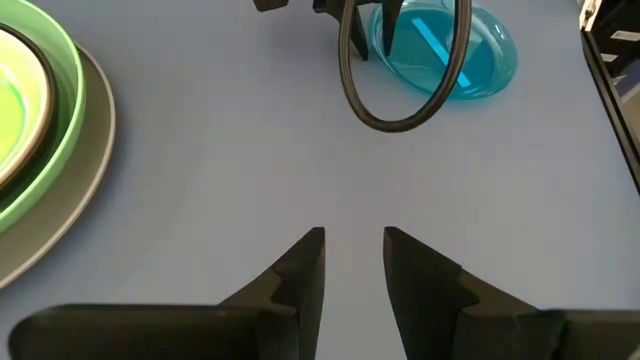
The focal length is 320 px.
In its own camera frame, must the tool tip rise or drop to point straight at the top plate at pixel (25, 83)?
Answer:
up
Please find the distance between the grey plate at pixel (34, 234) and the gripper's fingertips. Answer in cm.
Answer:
21.4
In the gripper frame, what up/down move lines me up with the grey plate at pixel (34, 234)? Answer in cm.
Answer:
4.4 down
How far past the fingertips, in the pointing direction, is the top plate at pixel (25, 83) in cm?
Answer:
15.1
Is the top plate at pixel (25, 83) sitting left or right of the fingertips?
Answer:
left
